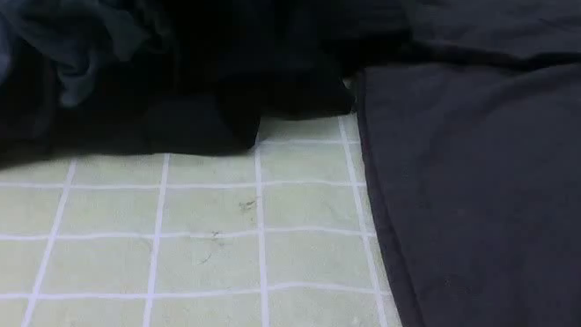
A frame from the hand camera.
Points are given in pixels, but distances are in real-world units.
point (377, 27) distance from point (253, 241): 7.2 in
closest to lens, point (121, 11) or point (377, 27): point (121, 11)
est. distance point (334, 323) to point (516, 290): 3.1 in
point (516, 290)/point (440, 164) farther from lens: point (440, 164)
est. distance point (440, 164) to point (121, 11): 7.0 in
